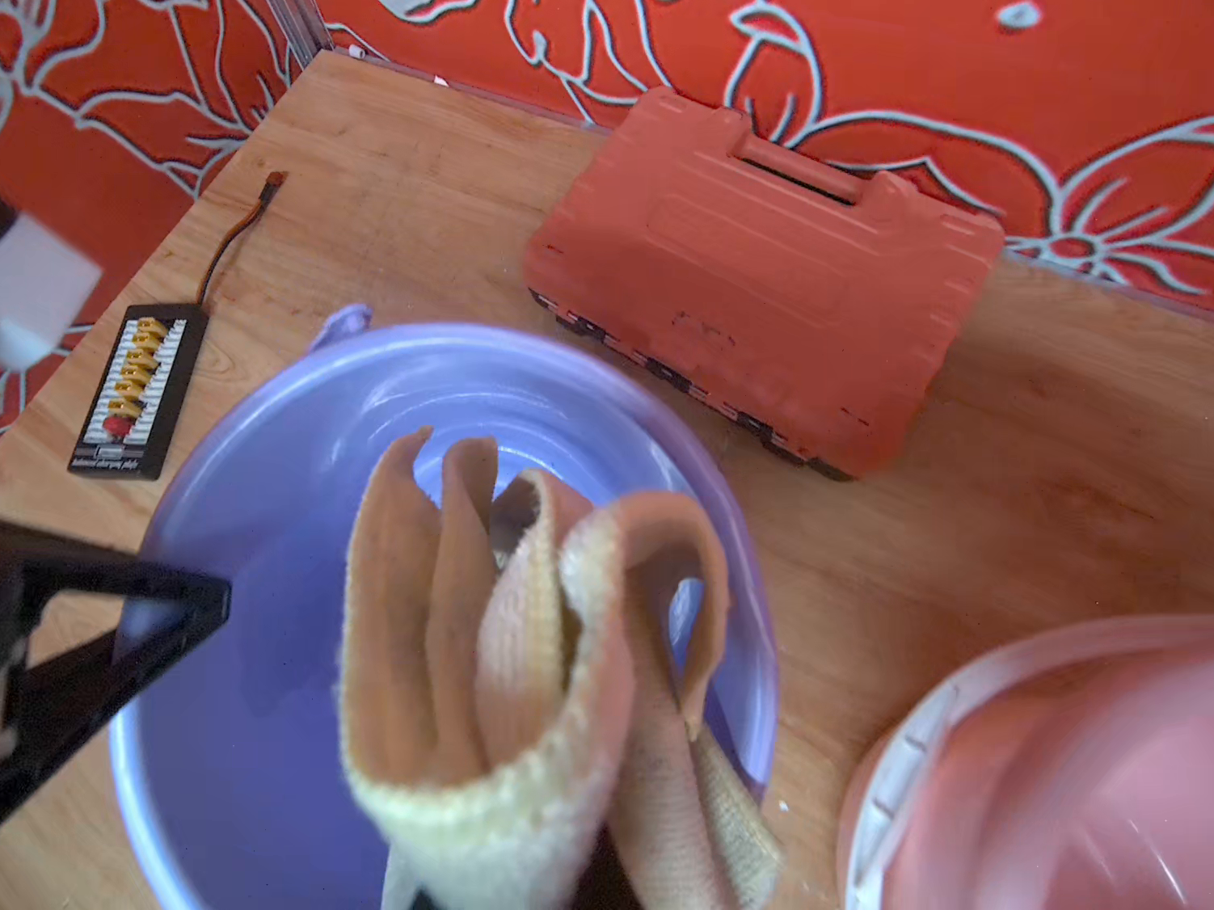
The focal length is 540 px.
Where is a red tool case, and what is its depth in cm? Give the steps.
Pixel: (766, 277)
Opposite edges: (580, 176), (941, 365)
Span in pixels = sqrt((941 - 580)^2 + (365 - 176)^2) = 407 px
Physical span: about 26.5 cm
Distance = focal length * physical span / span in pixels = 540 * 26.5 / 407 = 35.2 cm
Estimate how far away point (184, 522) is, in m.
0.185
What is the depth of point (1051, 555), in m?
0.328
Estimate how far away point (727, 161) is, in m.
0.399
